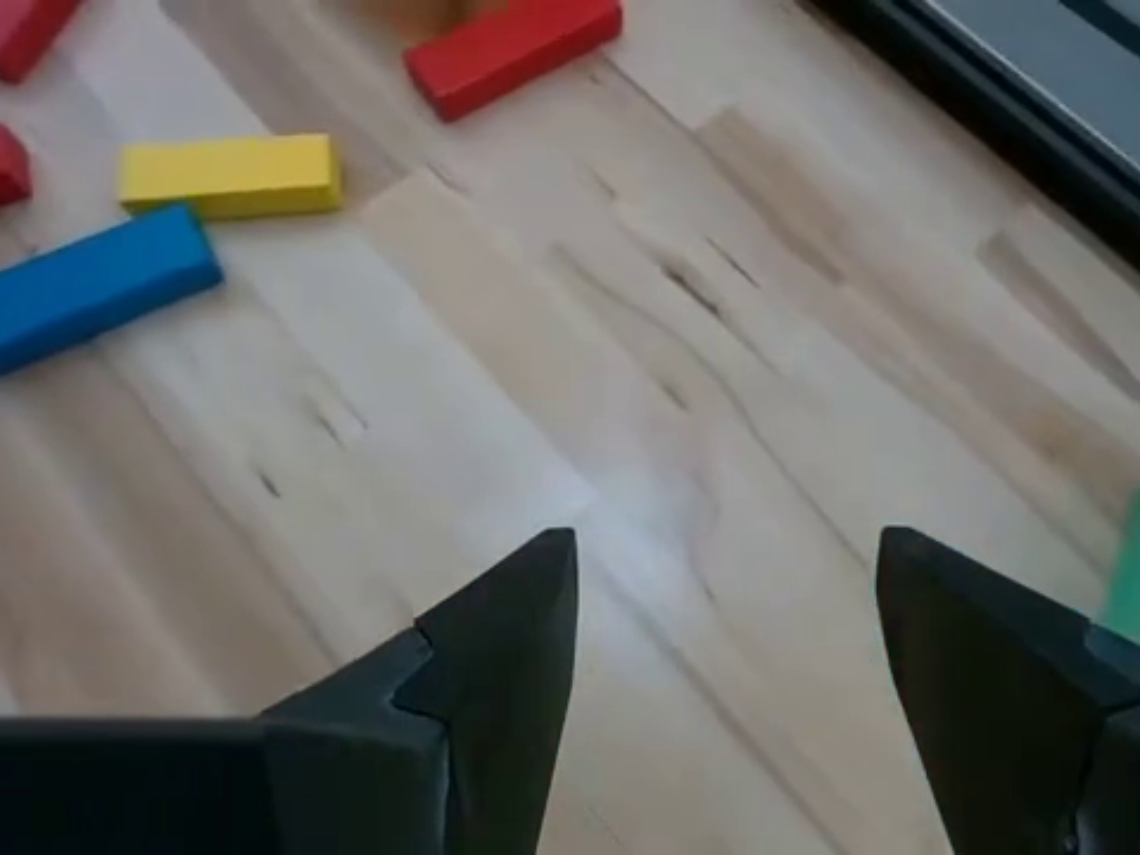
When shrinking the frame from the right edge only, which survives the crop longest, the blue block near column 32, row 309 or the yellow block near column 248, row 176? The blue block.
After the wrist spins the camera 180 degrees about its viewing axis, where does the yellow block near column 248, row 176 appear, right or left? Right.
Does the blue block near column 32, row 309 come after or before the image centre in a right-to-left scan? After.
